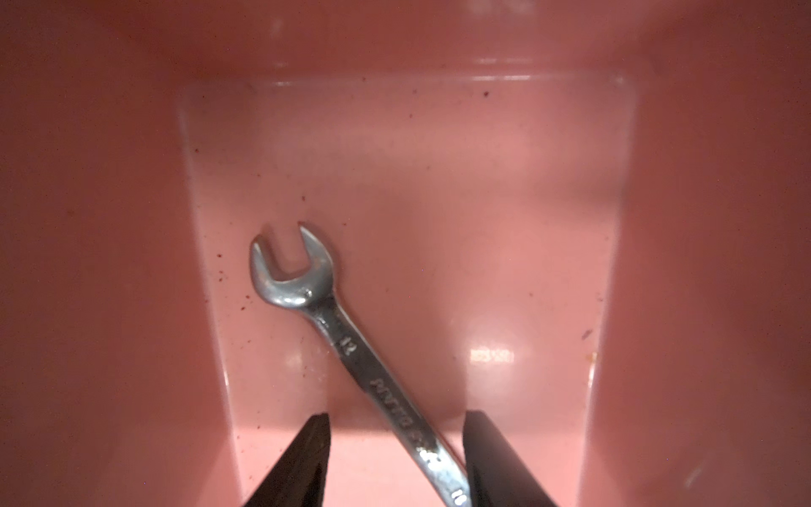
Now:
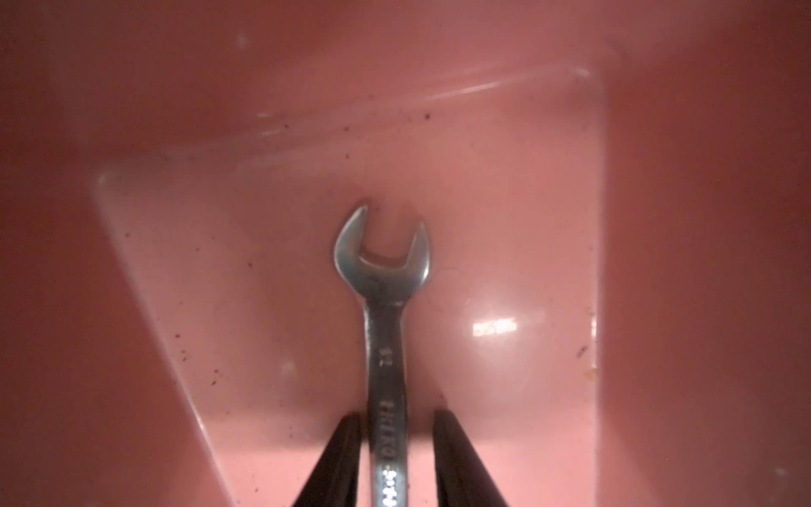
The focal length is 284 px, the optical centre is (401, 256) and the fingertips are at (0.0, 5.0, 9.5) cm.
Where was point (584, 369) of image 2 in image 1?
[586, 351]
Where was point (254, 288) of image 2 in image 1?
[302, 221]
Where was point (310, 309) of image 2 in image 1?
[350, 250]
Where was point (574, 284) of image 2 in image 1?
[588, 269]
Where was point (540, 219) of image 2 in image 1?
[566, 204]
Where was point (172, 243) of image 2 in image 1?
[236, 166]
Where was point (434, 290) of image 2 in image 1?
[465, 253]
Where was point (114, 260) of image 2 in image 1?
[180, 172]
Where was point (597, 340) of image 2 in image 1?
[602, 326]
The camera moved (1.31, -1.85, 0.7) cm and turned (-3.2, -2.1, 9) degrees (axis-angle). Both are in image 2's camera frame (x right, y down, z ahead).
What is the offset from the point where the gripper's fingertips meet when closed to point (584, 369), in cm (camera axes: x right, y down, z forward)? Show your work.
In image 1: (586, 351)
Lens distortion: small
Without the rotation = (586, 351) rotated by (3.2, 2.1, -9) degrees = (610, 305)
Parallax in y = 305 − 369 = -64 px
Pixels from centre = 305 − 256 = 49 px
Depth = (focal length × move down − pixels from centre × move ahead) ÷ parallax = (284 × (-1.85) − 49 × 0.7) ÷ (-64) = (-525.4 − 34.3) ÷ (-64) = -559.7 ÷ (-64) = 8.7 cm
Right of the camera ≈ 5.7 cm
Down from the camera ≈ 3.2 cm
Offset = (right, down, depth) − fingertips = (5.7, 3.2, 8.7) − (0.0, 5.0, 9.5) = (5.7, -1.8, -0.8) cm
Between the fingers? no
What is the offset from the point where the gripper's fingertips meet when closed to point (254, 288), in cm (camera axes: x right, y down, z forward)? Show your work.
In image 1: (302, 221)
Lens distortion: small
Without the rotation = (302, 221) rotated by (3.2, 2.1, -9) degrees = (307, 220)
Parallax in y = 220 − 288 = -68 px
Pixels from centre = 220 − 256 = -36 px
Depth = (focal length × move down − pixels from centre × move ahead) ÷ parallax = (284 × (-1.85) − (-36) × 0.7) ÷ (-68) = (-525.4 − (-25.2)) ÷ (-68) = -500.2 ÷ (-68) = 7.4 cm
Right of the camera = (x − centre x) × depth ÷ focal length = (254 − 401) × 7.4 ÷ 284 = -3.8 cm
Down from the camera = (y − centre y) × depth ÷ focal length = (288 − 256) × 7.4 ÷ 284 = 0.8 cm
Offset = (right, down, depth) − fingertips = (-3.8, 0.8, 7.4) − (0.0, 5.0, 9.5) = (-3.8, -4.2, -2.1) cm
Between the fingers? no
